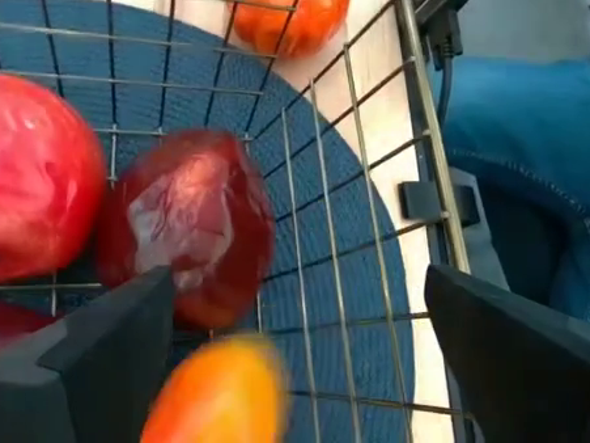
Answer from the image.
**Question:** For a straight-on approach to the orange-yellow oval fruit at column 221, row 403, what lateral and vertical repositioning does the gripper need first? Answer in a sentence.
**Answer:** The planar move that aligns the end effector with the orange-yellow oval fruit at column 221, row 403 is 23 mm to the left and 58 mm down.

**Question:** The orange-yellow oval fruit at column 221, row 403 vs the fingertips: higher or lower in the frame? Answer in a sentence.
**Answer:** The orange-yellow oval fruit at column 221, row 403 is lower in the frame.

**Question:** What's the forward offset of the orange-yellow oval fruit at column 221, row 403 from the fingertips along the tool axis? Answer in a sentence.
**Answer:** The forward distance from the fingertips along the gripper's axis to the orange-yellow oval fruit at column 221, row 403 is 20 mm.

